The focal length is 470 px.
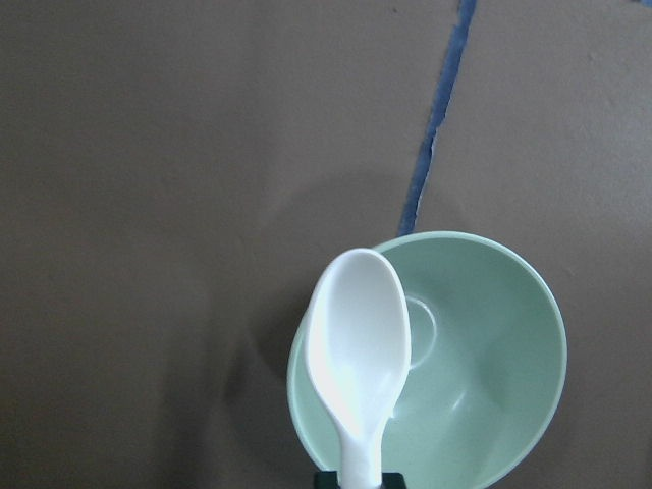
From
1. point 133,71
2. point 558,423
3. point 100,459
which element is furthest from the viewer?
point 558,423

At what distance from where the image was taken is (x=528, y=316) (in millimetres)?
239

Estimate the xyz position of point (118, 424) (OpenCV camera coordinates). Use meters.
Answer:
(-0.114, 0.097, 0.259)

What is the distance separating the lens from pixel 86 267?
0.246 meters

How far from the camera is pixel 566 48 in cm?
26.7

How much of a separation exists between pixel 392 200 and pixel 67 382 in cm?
20.1

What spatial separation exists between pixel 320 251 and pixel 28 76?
0.169 metres

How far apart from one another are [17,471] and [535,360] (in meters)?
0.281

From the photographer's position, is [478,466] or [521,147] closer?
[478,466]

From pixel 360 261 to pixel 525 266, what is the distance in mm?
103

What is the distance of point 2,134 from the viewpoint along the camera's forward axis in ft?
0.760

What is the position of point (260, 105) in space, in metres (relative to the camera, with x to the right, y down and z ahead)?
(-0.034, -0.074, 0.247)

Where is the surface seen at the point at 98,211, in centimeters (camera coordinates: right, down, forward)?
(-11.7, -1.8, 24.3)

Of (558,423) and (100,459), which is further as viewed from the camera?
(558,423)

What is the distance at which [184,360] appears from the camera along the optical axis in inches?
10.22

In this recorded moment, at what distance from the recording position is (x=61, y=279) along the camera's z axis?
0.804 feet

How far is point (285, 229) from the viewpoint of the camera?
10.15 inches

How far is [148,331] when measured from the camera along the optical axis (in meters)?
0.255

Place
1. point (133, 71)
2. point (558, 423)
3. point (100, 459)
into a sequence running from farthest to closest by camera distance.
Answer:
point (558, 423), point (100, 459), point (133, 71)

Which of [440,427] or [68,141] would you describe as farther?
[440,427]

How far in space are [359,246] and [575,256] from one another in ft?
0.437

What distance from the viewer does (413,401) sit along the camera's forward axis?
0.268 m

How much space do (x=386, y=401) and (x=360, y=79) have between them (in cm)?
17.3
